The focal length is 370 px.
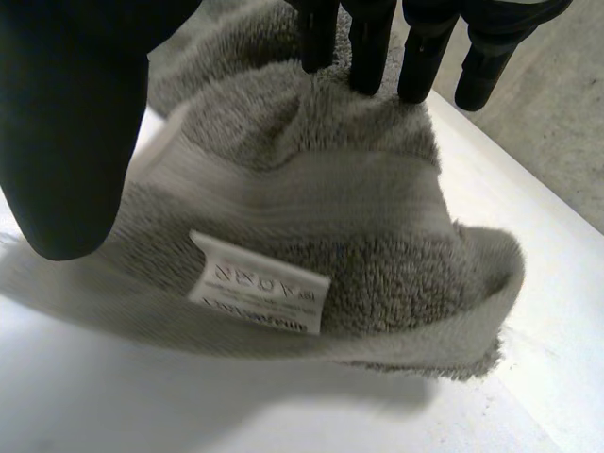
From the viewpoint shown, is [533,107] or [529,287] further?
[533,107]

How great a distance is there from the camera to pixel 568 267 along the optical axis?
1.206 ft

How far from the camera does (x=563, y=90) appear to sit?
58.8 cm

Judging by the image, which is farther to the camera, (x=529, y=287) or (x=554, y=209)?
(x=554, y=209)

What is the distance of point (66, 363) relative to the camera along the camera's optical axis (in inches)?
4.19

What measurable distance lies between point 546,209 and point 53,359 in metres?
0.570

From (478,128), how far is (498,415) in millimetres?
612

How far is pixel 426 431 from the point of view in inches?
5.72

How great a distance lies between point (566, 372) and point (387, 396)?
0.509 feet

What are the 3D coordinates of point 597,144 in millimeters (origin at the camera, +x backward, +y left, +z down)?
(-570, -463, -122)

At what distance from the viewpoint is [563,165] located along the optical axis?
0.603 metres

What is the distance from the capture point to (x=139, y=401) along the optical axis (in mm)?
109

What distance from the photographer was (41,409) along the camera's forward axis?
97 millimetres

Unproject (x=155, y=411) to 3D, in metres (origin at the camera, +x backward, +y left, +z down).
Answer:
(-0.109, 0.042, 0.055)

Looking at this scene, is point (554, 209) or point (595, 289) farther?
point (554, 209)

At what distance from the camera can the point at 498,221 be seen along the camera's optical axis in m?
0.355

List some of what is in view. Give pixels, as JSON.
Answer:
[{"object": "label", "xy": [257, 282]}]

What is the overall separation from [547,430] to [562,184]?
55.5 centimetres
